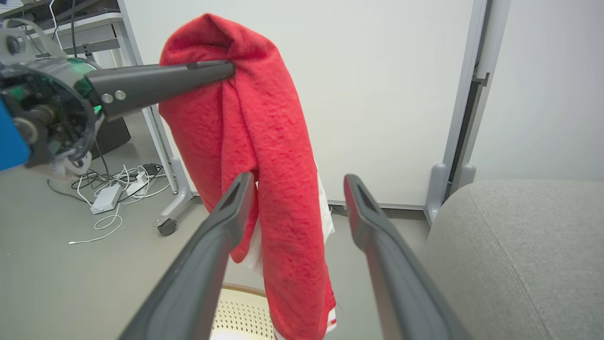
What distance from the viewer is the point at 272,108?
14.6 cm

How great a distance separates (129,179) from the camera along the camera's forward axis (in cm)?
124.4

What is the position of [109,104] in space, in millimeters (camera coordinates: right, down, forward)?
(-95, -32, 112)

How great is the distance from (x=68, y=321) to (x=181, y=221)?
1.415 feet

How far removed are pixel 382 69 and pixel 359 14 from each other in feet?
0.480

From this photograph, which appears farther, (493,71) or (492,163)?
(492,163)

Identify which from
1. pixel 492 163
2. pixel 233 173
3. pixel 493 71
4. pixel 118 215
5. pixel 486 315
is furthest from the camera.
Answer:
pixel 118 215

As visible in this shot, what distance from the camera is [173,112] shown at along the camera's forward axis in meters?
0.142

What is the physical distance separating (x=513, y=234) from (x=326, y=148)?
0.520 metres

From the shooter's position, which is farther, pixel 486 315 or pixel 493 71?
pixel 493 71

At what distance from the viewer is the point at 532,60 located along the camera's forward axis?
51.8cm

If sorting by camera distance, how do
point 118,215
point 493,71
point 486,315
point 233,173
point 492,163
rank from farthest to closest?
point 118,215 > point 492,163 > point 493,71 > point 486,315 > point 233,173

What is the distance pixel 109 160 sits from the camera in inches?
65.37

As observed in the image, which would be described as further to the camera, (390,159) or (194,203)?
(194,203)

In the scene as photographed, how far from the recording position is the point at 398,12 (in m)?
0.541

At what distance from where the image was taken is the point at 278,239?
0.514 feet

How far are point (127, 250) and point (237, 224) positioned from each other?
987mm

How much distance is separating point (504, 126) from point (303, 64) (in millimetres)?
578

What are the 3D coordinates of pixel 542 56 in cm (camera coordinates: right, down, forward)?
(57.8, -26.5, 50.9)

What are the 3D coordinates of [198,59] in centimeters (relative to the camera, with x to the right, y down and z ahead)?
(-6.1, -6.5, 13.7)

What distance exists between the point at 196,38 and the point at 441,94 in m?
0.657

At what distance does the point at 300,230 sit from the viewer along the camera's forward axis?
15.4 centimetres

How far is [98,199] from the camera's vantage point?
108.8 cm
